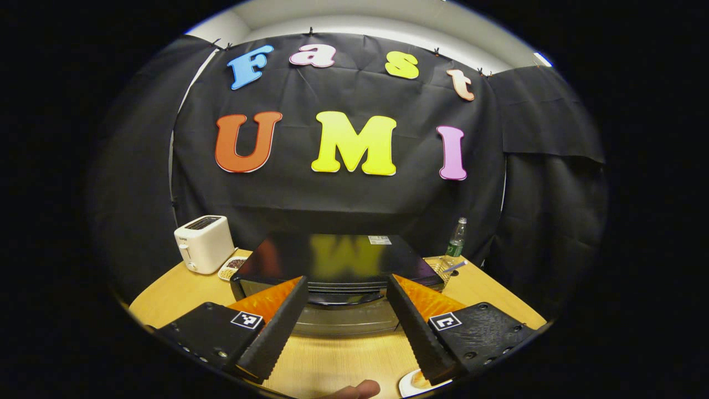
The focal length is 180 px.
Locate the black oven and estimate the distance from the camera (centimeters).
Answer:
(338, 260), 27.2 centimeters

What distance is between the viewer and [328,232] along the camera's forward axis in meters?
0.67

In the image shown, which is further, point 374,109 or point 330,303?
point 374,109

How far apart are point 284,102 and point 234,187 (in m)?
0.44

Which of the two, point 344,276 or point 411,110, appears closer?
point 344,276

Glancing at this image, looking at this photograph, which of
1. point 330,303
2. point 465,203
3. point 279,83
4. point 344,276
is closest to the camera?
point 330,303

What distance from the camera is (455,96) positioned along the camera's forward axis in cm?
65.8

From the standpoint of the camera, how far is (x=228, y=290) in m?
0.33

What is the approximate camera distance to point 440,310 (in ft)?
0.25

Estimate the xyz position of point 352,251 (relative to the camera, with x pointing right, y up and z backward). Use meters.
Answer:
(0.000, -0.097, -0.312)

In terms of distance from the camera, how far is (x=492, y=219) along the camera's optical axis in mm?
748

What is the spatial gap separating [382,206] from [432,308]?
0.61 metres

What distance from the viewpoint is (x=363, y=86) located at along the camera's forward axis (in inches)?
24.04

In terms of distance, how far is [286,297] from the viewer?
0.10 meters

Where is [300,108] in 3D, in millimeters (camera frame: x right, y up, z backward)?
(-206, 435, -589)

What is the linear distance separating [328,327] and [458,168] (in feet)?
2.69

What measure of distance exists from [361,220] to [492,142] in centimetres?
84.2

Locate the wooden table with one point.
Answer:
[343, 361]

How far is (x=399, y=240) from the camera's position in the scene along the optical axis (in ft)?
1.21
